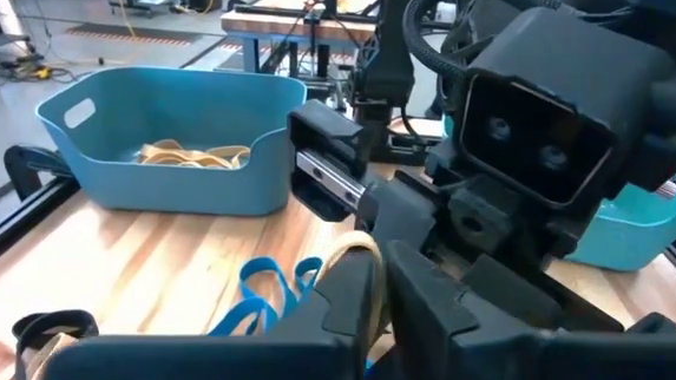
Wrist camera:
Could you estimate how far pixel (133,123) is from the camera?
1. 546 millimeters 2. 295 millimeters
1
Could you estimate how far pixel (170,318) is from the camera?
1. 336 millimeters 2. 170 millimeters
1
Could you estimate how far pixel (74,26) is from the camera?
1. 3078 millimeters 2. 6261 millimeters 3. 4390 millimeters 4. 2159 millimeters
3
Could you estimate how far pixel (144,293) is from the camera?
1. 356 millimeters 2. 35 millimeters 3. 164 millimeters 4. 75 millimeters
1
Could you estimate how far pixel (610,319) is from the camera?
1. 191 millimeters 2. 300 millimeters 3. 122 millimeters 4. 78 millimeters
3
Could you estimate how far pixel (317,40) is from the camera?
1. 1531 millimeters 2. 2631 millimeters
1
